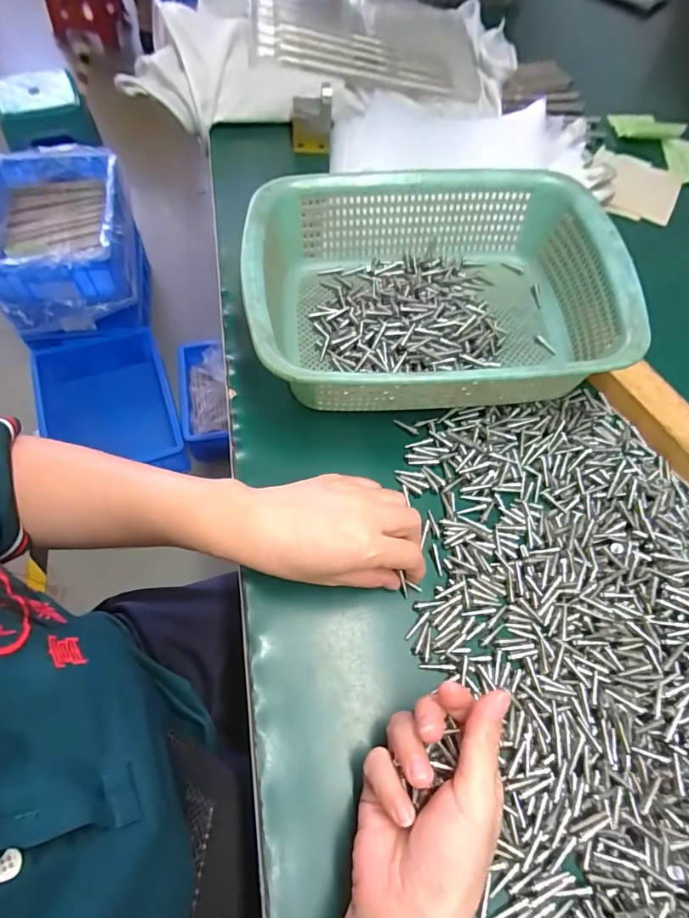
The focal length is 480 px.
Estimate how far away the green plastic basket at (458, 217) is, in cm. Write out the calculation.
Endpoints: (242, 302), (642, 286)
Actual size ≈ 34.6 cm
Size in pixels = √((642 − 242)² + (302 − 286)²) = 400 px
Distance from the camera = focal length × actual size / size in pixels = 480 × 34.6 / 400 = 41.5 cm
